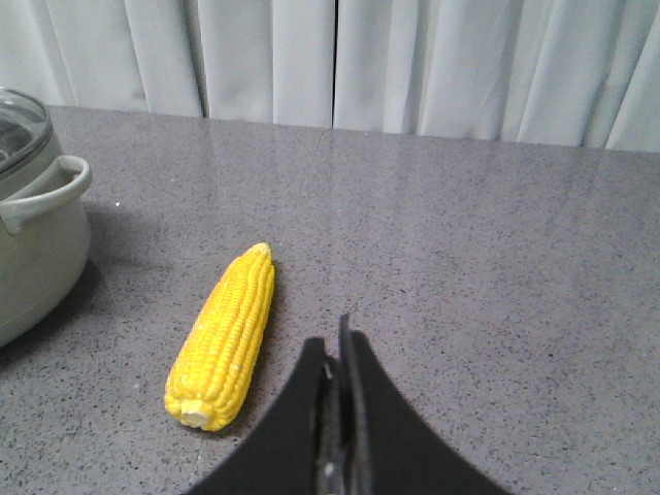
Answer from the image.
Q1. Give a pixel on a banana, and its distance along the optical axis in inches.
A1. No banana in view, so I can't say.

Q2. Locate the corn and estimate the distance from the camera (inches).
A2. x=227, y=335, 13.5 inches

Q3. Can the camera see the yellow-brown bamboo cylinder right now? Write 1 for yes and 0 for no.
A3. 0

